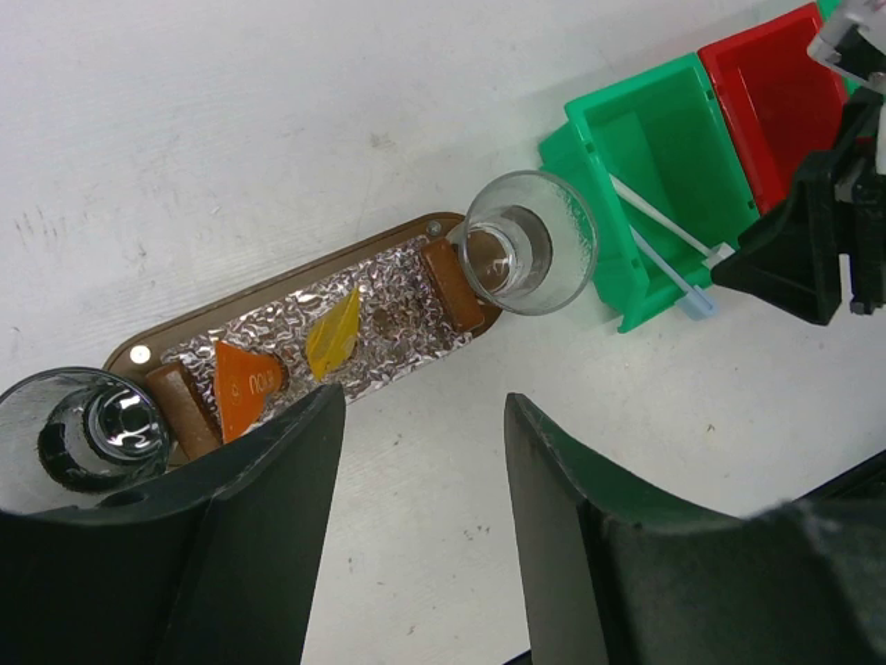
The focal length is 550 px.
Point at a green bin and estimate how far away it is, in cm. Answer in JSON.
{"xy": [651, 130], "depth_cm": 46.9}
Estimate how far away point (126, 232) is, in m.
0.38
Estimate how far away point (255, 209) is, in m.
0.41
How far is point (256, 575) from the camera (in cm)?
8.6
